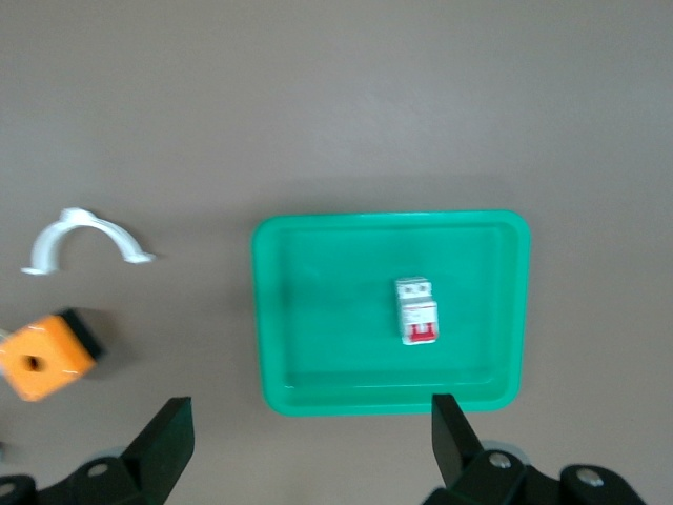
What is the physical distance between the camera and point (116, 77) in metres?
0.471

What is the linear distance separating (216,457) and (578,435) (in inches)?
20.24

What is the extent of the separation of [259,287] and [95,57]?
0.328 m

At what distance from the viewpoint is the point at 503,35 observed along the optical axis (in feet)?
1.515

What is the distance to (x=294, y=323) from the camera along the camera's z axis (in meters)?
0.535

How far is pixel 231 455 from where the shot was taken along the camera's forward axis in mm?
576

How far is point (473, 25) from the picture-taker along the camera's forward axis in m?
0.460

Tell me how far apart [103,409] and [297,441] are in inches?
10.73

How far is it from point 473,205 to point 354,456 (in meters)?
0.383

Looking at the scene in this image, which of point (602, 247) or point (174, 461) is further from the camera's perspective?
point (602, 247)

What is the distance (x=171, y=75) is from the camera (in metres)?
0.471

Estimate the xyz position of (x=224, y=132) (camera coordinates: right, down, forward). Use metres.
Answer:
(-0.137, -0.146, 0.484)

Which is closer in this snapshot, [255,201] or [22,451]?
[255,201]

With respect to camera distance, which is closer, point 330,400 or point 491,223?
point 491,223

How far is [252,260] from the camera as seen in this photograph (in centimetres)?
49.6

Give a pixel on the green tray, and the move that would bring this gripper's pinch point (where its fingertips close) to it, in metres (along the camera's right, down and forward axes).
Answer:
(317, 389), offset (-0.019, 0.124, 0.386)

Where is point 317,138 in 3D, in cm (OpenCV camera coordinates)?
(-2.6, -13.8, 48.6)

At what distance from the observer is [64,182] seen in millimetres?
495
